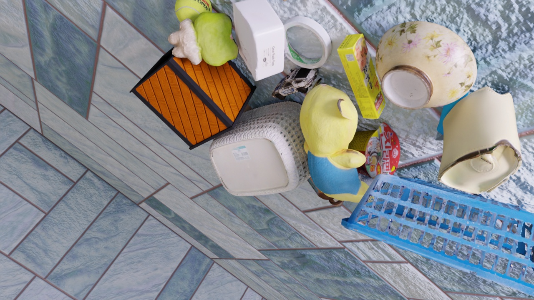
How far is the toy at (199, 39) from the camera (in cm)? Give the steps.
Endpoints: (168, 40), (233, 40)
Real size ≈ 11.3 cm
Apparent size = 233 − 168 = 65 px
Focal length ≈ 380 px
Depth = focal length × real size ÷ apparent size = 380 × 11.3 ÷ 65 = 66.1 cm
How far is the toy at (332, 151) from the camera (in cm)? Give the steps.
Endpoints: (322, 84), (343, 201)
Real size ≈ 21.3 cm
Apparent size = √((343 − 322)² + (201 − 84)²) = 119 px
Depth = focal length × real size ÷ apparent size = 380 × 21.3 ÷ 119 = 68.0 cm
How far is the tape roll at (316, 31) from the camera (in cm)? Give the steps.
Endpoints: (307, 17), (307, 68)
Real size ≈ 8.7 cm
Apparent size = 68 − 17 = 51 px
Depth = focal length × real size ÷ apparent size = 380 × 8.7 ÷ 51 = 64.8 cm
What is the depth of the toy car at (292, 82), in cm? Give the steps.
Endpoints: (281, 100), (312, 68)
Real size ≈ 8.2 cm
Apparent size = √((312 − 281)² + (100 − 68)²) = 45 px
Depth = focal length × real size ÷ apparent size = 380 × 8.2 ÷ 45 = 69.2 cm
